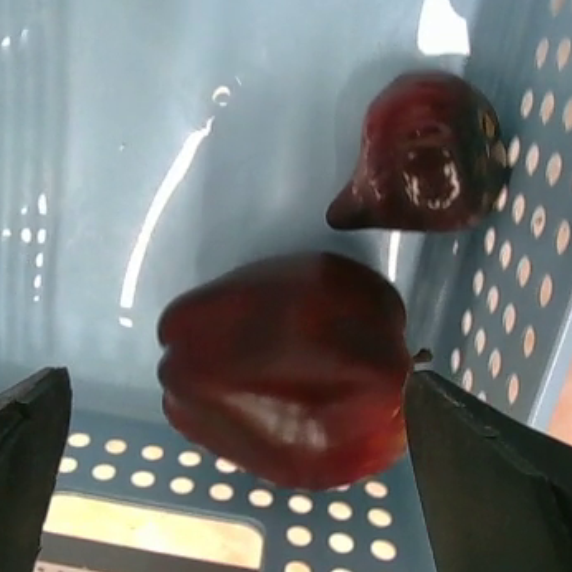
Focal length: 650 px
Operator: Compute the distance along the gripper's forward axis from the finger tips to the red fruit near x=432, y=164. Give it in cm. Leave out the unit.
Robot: 6.5
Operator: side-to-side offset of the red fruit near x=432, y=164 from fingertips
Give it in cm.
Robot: right by 5.4
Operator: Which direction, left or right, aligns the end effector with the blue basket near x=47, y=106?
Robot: left
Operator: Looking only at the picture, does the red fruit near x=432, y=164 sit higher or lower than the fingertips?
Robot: higher
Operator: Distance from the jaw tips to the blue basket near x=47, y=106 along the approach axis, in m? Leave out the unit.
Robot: 0.120
